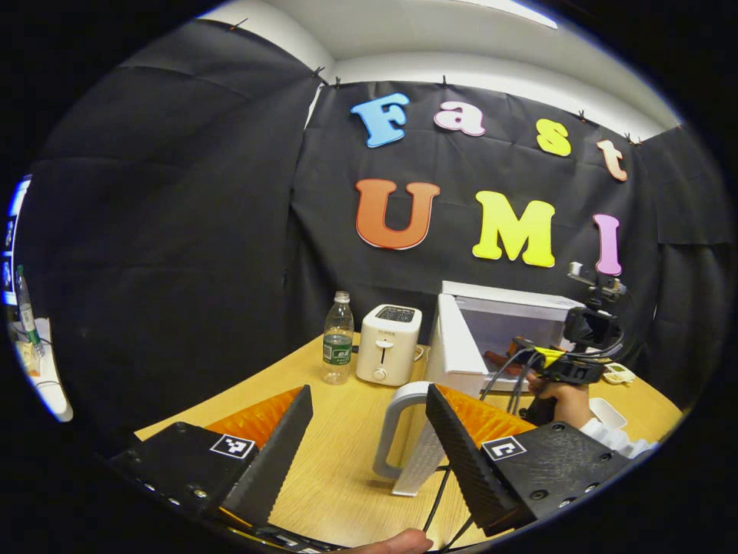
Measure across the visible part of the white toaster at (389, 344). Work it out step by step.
Actual span ~ 11.0 cm
Edges: (360, 339), (415, 349)
Span in pixels = sqrt((415 - 360)**2 + (349 - 339)**2) = 56 px
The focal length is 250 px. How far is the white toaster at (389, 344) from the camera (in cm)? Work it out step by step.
Distance = focal length * actual span / span in pixels = 250 * 11.0 / 56 = 49.1 cm
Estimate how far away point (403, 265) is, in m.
0.843
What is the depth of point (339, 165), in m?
0.842
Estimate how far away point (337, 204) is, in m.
0.844
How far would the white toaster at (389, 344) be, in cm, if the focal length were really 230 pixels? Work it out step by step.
Distance = focal length * actual span / span in pixels = 230 * 11.0 / 56 = 45.2 cm
